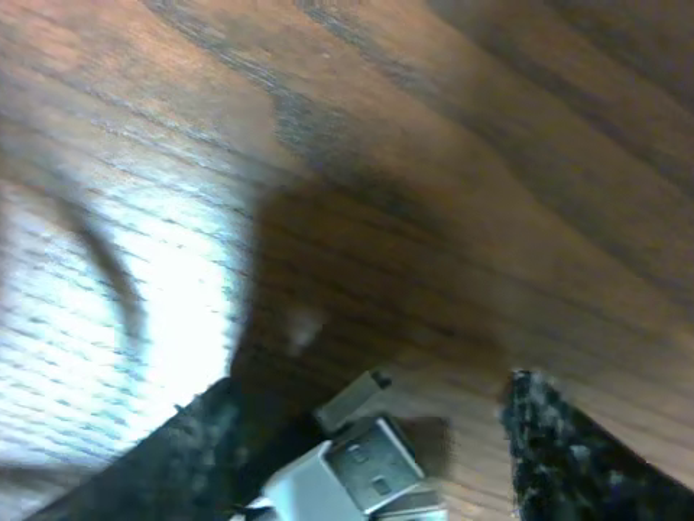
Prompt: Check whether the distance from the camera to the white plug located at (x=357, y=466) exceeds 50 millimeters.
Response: yep

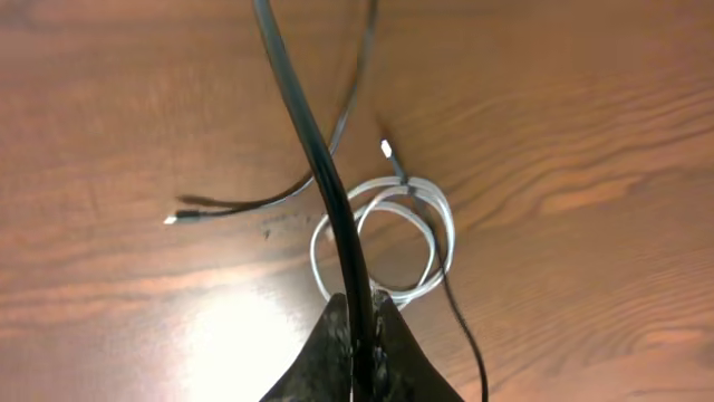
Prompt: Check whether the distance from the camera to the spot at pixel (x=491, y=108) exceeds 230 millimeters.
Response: yep

